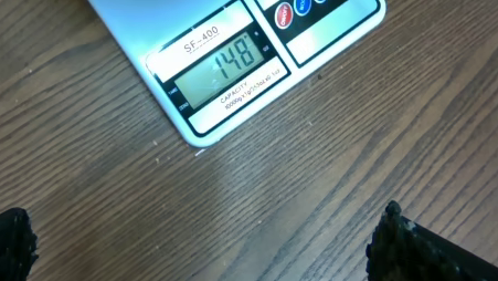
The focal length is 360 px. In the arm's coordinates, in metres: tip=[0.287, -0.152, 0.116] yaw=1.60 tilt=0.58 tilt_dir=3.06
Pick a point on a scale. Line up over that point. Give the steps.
Scale: pixel (231, 69)
Going straight down, the gripper lands at: (194, 182)
Gap right in the picture: about 0.021 m
Gap up in the picture: about 0.066 m
Picture right, in the arm's axes = (cos(yaw), sin(yaw)) = (cos(1.60), sin(1.60)) = (-0.029, 1.000)
Picture up, in the arm's axes = (-sin(yaw), cos(yaw)) = (-1.000, -0.029)
Move = gap right * picture right + gap up * picture up = 0.021 * (-0.029, 1.000) + 0.066 * (-1.000, -0.029) = (-0.067, 0.019) m
New position = tip + move = (0.287, -0.152) + (-0.067, 0.019) = (0.220, -0.133) m
Distance to move = sqrt((-0.067)^2 + 0.019^2) = 0.070 m
Lined up before moving (within 0.02 m)? 0.070 >= 0.02, so no
